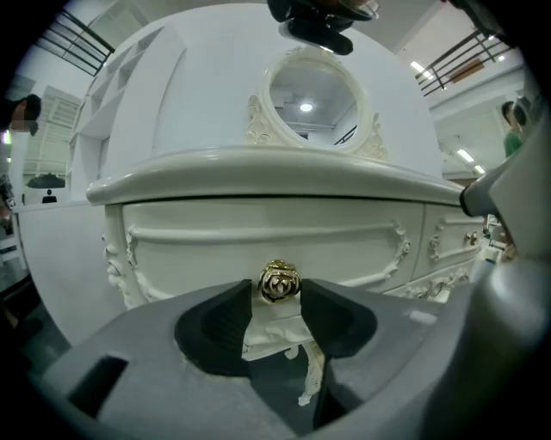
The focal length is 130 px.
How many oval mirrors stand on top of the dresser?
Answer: There is one oval mirror on the dresser.
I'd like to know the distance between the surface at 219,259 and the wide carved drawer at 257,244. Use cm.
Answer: Roughly 3.5 centimeters
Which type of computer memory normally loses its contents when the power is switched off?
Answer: RAM
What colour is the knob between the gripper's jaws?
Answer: The knob is gold.
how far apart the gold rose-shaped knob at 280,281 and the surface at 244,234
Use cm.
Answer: Roughly 4.6 centimeters
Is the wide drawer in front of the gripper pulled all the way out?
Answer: No, it's closed.
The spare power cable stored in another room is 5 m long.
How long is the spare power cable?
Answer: The spare power cable is 5 m long.
